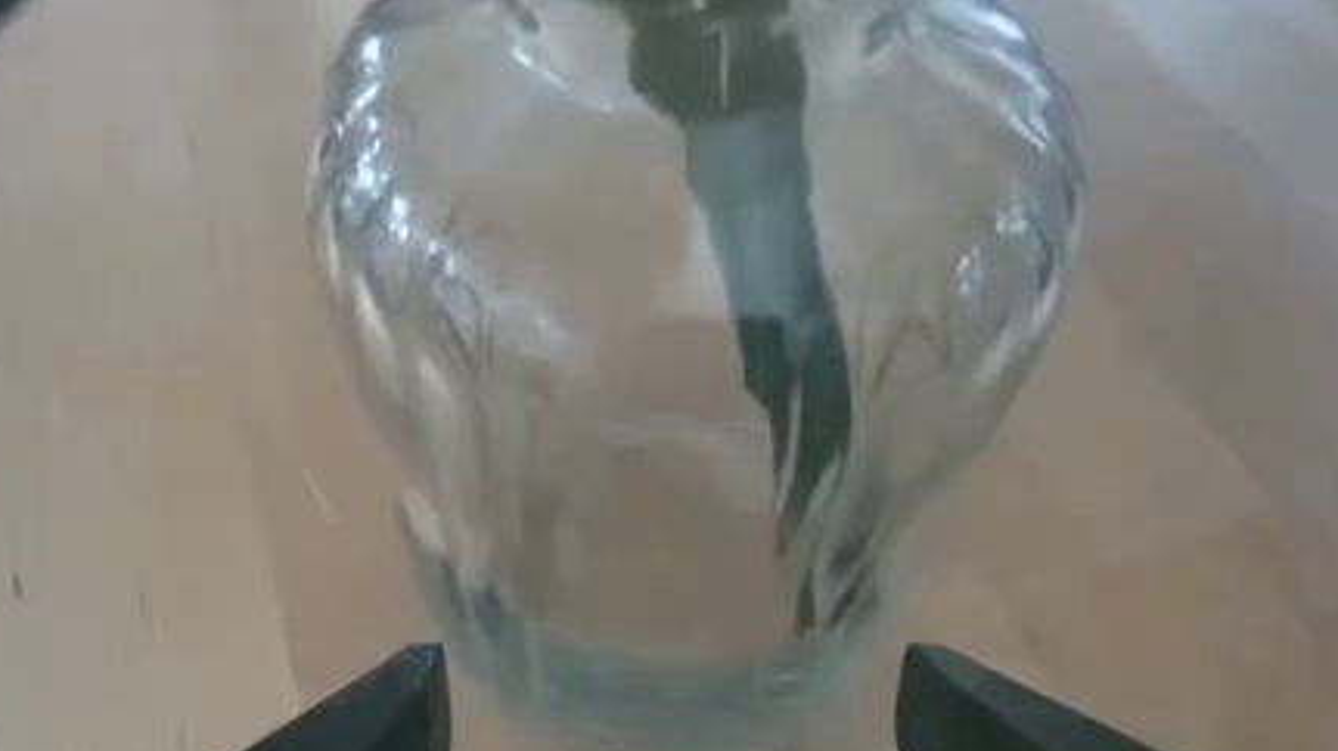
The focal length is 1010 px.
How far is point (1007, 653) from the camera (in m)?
0.134
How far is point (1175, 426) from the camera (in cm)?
15.3
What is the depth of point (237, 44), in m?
0.202
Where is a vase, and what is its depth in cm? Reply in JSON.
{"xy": [700, 187], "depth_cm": 15.8}
